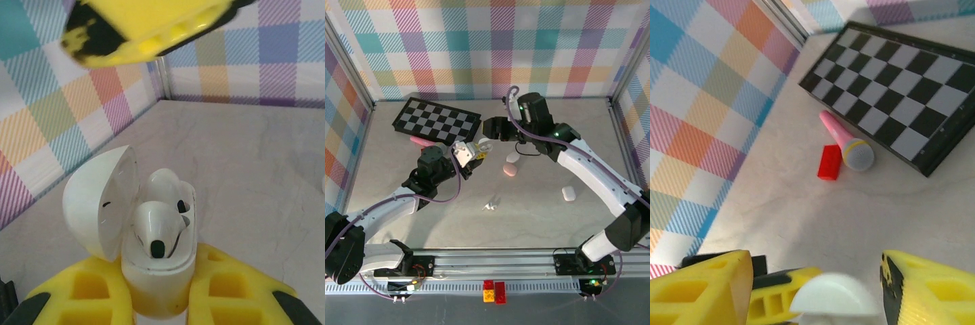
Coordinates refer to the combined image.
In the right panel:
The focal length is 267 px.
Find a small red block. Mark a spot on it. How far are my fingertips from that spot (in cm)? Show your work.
Where the fingertips would meet: pixel (815, 263), depth ≈ 9.3 cm
Small red block: pixel (829, 162), depth ≈ 48.5 cm
Ahead = object depth - fingertip depth = 48.5 - 9.3 = 39.2 cm
Right of the fingertips ≈ 3.2 cm
Down from the fingertips ≈ -3.6 cm
Straight-line distance = sqrt(ahead^2 + right^2 + down^2) = sqrt(39.2^2 + 3.2^2 + (-3.6)^2) = 39.5 cm
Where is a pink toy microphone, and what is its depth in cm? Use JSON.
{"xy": [845, 142], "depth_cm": 45.8}
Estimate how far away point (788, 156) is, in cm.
59.4
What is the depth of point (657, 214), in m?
0.633
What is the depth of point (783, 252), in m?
0.499
